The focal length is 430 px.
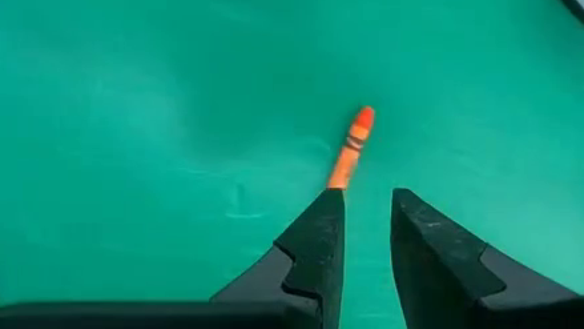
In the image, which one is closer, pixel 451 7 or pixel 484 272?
pixel 484 272

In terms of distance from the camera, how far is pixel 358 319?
0.756 ft

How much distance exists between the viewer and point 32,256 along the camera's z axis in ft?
0.733

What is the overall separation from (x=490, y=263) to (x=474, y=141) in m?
0.153

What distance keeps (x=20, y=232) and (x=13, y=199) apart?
1.7cm

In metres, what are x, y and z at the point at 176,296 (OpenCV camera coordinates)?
(-0.057, 0.066, 0.228)

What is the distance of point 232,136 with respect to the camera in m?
0.208

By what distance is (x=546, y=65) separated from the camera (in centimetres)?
19.7

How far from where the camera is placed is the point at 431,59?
19.7cm

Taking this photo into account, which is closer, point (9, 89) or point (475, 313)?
point (475, 313)

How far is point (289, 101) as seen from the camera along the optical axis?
0.203 metres

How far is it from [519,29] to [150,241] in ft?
0.674

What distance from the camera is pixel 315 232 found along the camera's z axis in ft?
0.267

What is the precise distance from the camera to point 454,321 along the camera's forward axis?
68 mm

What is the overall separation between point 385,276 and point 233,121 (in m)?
0.110

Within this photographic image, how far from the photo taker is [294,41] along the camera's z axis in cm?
19.7

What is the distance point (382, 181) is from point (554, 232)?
9.7cm

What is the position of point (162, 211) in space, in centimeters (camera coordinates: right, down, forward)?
(-6.1, 2.2, 21.7)

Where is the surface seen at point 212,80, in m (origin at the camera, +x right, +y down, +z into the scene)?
(-0.036, -0.039, 0.202)

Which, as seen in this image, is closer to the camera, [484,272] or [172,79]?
[484,272]

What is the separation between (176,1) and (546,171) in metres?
0.197
